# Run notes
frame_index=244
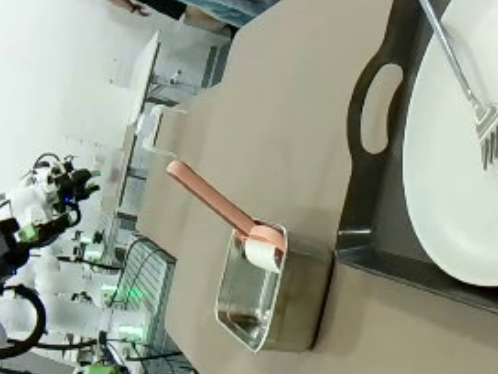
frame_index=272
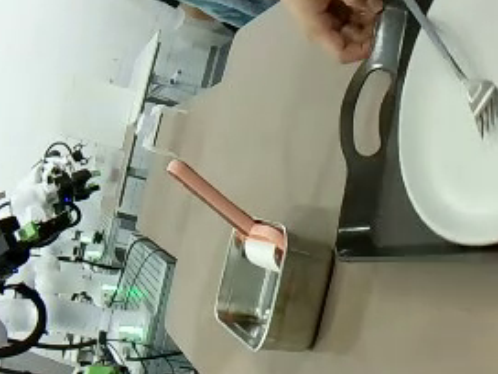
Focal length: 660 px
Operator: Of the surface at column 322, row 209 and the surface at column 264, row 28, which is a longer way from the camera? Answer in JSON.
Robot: {"estimate": "surface at column 264, row 28"}
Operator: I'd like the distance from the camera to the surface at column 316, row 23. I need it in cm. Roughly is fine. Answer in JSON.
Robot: {"estimate_cm": 60}
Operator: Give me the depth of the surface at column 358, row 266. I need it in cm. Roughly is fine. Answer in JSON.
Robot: {"estimate_cm": 59}
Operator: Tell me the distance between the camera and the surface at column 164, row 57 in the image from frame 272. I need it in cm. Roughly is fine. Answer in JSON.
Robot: {"estimate_cm": 464}
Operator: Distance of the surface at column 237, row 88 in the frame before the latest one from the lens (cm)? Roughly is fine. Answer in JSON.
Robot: {"estimate_cm": 117}
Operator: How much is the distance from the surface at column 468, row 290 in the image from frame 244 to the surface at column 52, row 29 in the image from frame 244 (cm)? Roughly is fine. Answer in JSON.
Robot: {"estimate_cm": 465}
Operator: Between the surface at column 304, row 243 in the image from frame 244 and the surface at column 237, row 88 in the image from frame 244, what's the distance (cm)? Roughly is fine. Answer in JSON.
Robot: {"estimate_cm": 59}
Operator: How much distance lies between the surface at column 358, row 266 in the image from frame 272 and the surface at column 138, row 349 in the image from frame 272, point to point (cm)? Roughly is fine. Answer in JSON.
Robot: {"estimate_cm": 172}
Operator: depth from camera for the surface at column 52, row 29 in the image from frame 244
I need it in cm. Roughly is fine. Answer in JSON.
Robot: {"estimate_cm": 463}
